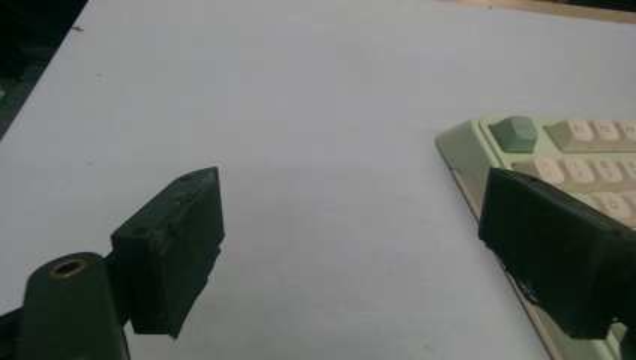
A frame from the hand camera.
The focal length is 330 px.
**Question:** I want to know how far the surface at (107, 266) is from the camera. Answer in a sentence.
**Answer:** The distance between the lens and the surface at (107, 266) is 63 mm.

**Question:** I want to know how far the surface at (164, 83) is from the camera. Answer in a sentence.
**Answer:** The distance between the lens and the surface at (164, 83) is 195 mm.

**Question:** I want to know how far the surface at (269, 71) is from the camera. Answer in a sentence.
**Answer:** The distance between the lens and the surface at (269, 71) is 223 mm.

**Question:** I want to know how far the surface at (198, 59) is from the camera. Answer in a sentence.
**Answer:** The distance between the lens and the surface at (198, 59) is 216 mm.

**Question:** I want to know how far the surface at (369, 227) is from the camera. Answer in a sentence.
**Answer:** The distance between the lens and the surface at (369, 227) is 158 mm.

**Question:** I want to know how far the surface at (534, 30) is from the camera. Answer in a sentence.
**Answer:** The distance between the lens and the surface at (534, 30) is 362 mm.

